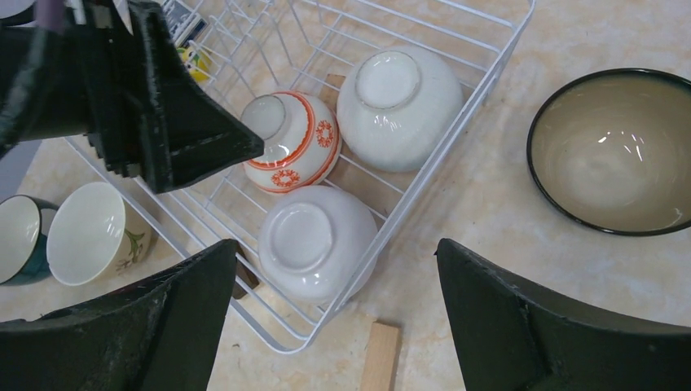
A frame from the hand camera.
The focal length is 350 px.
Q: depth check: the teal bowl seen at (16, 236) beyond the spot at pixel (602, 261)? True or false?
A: True.
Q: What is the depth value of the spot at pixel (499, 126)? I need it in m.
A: The camera is 0.338 m from the spot at pixel (499, 126).
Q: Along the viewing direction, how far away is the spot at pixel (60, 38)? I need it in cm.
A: Depth: 17.4 cm.
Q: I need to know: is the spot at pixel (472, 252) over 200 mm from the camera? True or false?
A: False.
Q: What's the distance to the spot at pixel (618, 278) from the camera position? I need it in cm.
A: I'd estimate 27.7 cm.
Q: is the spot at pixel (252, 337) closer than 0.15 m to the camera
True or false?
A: False.
